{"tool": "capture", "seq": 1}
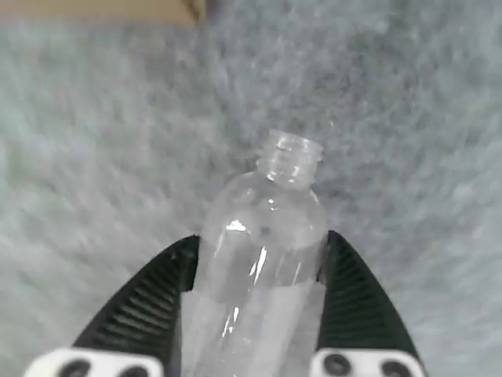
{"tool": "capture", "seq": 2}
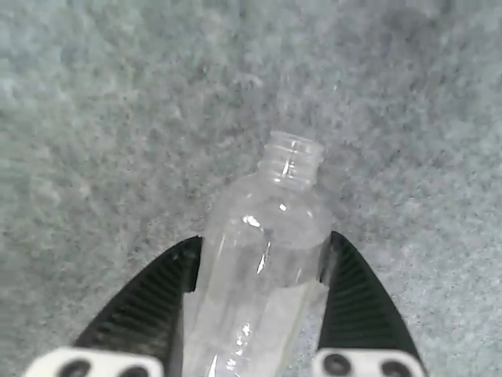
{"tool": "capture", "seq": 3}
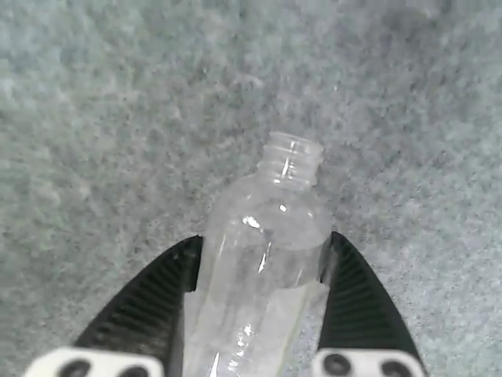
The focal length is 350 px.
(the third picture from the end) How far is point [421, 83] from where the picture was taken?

Looking through the camera, point [421, 83] is about 12.9 centimeters away.

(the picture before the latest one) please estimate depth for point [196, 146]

Point [196, 146] sits 14.0 centimeters from the camera.

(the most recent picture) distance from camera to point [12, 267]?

The image puts point [12, 267] at a depth of 14.1 centimeters.

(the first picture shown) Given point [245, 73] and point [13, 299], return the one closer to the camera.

From the camera's viewpoint, the closer of point [245, 73] and point [13, 299] is point [245, 73].

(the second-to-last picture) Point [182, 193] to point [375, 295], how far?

The vector from point [182, 193] to point [375, 295] has a length of 8.2 centimeters.

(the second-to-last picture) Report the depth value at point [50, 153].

Point [50, 153] lies at roughly 13.1 centimeters from the camera.

